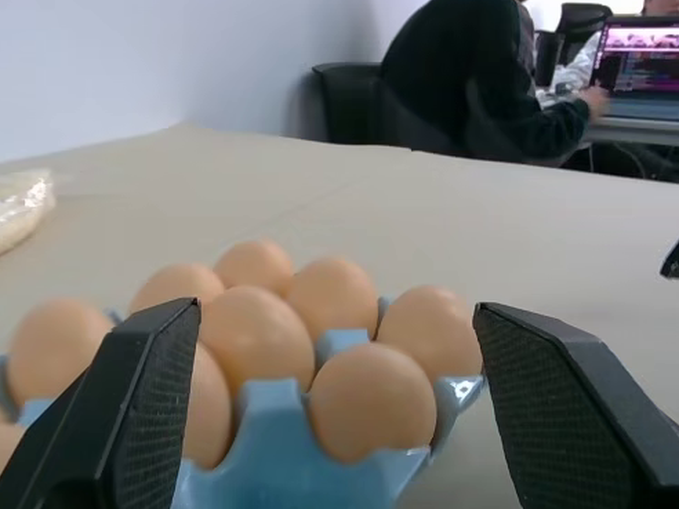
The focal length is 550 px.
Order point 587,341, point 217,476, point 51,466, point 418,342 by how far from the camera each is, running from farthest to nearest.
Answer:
point 418,342
point 217,476
point 587,341
point 51,466

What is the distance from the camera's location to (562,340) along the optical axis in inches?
3.09

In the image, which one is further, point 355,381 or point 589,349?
point 355,381

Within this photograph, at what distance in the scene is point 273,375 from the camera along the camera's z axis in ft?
0.521

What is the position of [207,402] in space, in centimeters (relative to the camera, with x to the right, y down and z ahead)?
(-3.5, 3.9, 13.9)

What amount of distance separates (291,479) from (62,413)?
0.087 m

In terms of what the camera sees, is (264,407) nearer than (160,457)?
No

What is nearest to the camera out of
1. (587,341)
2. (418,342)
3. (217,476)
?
(587,341)

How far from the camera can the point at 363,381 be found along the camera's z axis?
0.146 m

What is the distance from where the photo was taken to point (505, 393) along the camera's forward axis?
0.305ft

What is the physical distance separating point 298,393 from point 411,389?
3.1 centimetres

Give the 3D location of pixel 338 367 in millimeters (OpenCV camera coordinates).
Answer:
(0, 32, 151)

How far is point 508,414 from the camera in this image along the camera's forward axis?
9.1cm

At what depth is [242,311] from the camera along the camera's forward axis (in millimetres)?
166

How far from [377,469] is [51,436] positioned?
9.2 cm

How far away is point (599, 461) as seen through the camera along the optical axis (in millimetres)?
66

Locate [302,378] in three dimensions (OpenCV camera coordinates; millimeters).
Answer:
(-11, 38, 165)

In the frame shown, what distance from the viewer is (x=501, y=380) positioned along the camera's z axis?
9.5cm

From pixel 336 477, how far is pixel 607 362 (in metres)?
0.085

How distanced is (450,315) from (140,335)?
0.129 metres

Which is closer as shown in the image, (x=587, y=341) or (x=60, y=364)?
(x=587, y=341)

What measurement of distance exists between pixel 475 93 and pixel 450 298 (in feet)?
3.072

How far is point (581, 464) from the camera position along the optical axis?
0.069 m
